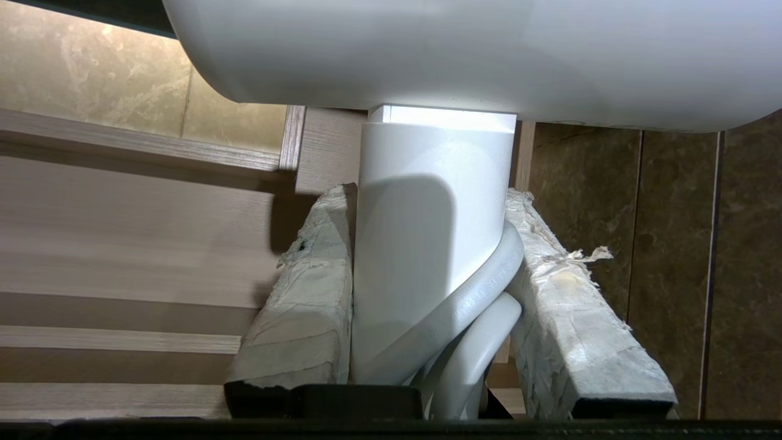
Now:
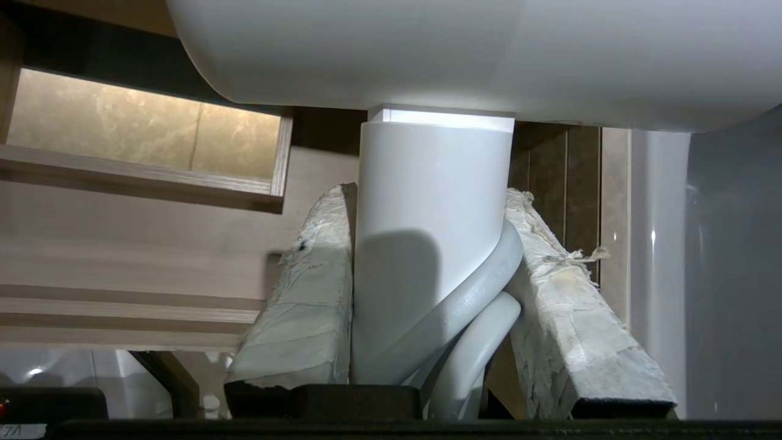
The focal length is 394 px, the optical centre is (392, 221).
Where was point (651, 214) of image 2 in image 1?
out of view
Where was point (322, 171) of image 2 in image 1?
[347, 139]
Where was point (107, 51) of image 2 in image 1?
out of view
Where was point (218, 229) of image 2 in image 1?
[209, 214]
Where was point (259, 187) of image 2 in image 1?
[261, 160]
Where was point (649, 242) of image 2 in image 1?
out of view
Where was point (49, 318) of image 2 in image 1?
out of view
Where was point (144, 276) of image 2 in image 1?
[110, 275]
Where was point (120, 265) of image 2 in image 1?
[77, 260]
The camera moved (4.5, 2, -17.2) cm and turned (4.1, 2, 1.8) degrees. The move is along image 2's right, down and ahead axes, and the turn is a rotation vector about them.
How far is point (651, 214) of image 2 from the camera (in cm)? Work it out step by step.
Match in image 1: out of view, so can't triangulate
Depth by eye ≈ 50.1 cm
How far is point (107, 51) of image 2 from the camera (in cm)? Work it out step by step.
Match in image 1: out of view, so can't triangulate
Depth by eye ≈ 66.0 cm
